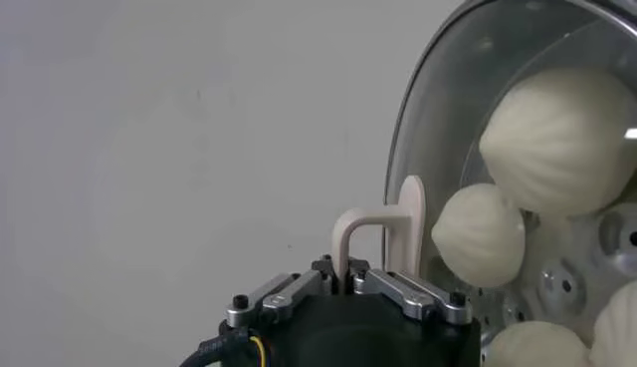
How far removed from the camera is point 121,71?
466 mm

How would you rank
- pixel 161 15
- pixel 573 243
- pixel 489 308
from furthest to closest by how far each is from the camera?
pixel 161 15
pixel 489 308
pixel 573 243

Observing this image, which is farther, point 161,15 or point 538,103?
point 161,15

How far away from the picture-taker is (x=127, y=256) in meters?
0.49

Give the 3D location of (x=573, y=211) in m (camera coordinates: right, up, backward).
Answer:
(0.130, -0.013, -0.167)

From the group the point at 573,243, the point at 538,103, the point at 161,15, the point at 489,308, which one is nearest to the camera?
the point at 538,103

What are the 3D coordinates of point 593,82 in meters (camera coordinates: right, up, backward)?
(0.133, 0.051, -0.159)

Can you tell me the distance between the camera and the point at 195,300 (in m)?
0.51

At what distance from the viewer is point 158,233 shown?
19.40 inches

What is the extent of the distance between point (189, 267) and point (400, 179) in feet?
1.19

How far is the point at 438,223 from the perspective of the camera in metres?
0.25

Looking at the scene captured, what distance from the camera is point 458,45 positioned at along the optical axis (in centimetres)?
20.0

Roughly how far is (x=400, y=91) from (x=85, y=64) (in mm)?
461

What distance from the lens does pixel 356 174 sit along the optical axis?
50.2 cm

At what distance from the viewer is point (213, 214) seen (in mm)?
494

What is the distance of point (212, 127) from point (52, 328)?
40.0 cm

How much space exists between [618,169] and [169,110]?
495 mm

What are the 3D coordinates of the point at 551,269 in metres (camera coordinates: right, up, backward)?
(0.144, -0.052, -0.203)

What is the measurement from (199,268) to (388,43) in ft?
1.45

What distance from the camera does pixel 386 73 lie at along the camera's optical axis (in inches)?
19.19

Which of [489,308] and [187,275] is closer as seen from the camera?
[489,308]

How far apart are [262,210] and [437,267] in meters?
0.28

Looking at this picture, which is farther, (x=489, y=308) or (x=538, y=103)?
(x=489, y=308)
